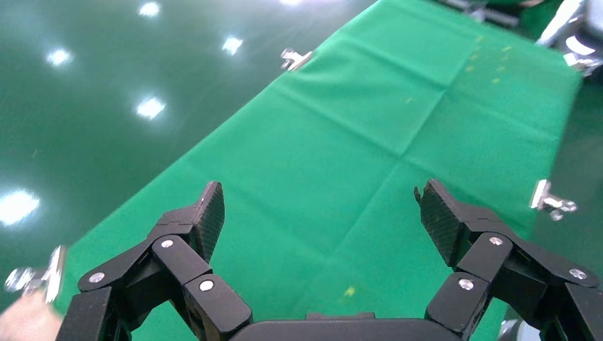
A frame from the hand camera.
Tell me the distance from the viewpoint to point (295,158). 0.608 m.
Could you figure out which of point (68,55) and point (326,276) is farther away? Point (68,55).
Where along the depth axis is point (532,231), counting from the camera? 0.579 m.
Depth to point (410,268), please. 0.515 m.
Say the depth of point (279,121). 0.656 m.
